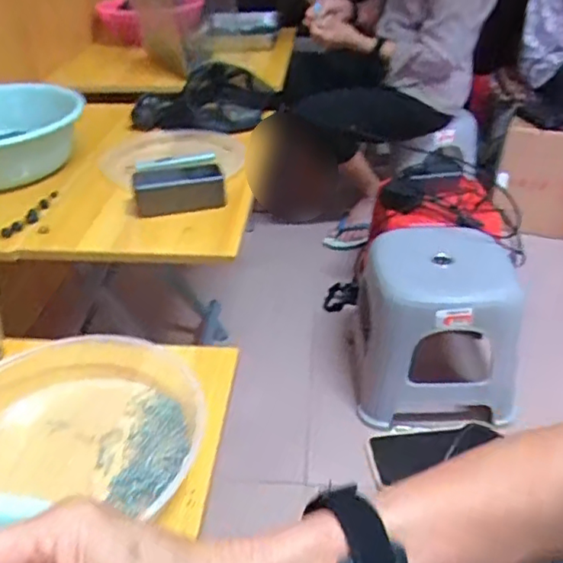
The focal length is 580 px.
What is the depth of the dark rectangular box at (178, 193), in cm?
84.5
